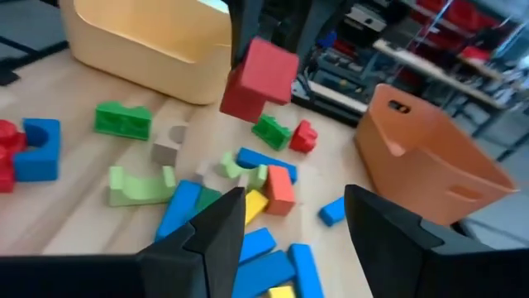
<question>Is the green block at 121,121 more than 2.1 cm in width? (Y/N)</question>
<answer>Y</answer>
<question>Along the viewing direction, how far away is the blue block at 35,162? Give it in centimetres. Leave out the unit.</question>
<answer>24.1</answer>
